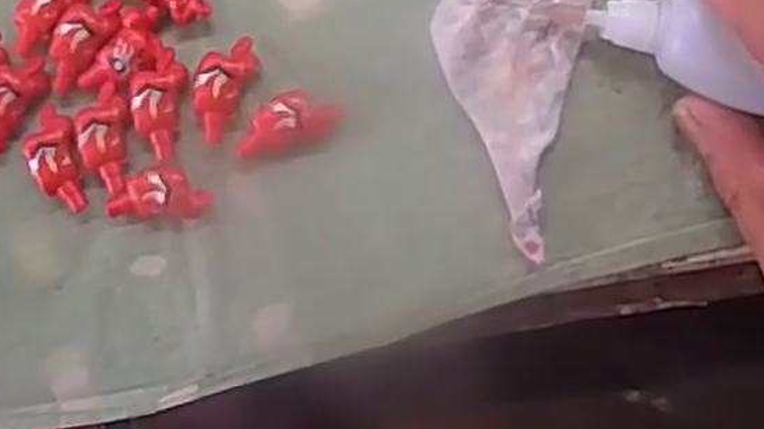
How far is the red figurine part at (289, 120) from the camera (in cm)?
34.1
